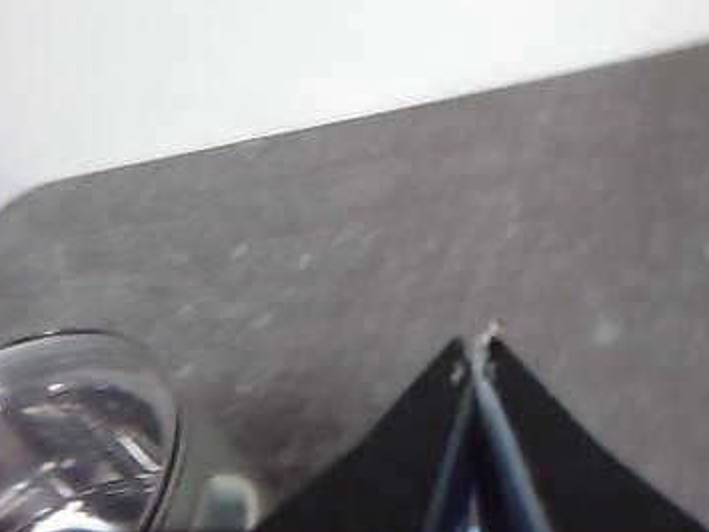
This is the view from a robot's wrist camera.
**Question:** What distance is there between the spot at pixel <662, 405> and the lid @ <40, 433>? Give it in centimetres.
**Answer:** Straight line: 32.5 centimetres.

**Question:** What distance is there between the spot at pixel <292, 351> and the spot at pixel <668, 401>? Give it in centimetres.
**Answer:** Straight line: 27.6 centimetres.

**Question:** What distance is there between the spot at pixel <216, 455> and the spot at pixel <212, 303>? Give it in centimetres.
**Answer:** Straight line: 34.2 centimetres.

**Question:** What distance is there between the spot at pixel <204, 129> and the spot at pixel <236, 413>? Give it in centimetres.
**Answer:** Straight line: 45.8 centimetres.

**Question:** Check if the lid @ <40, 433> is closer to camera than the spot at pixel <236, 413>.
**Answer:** Yes

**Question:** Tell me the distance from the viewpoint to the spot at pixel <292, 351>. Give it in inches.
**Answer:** The camera is 25.6 inches from the spot at pixel <292, 351>.

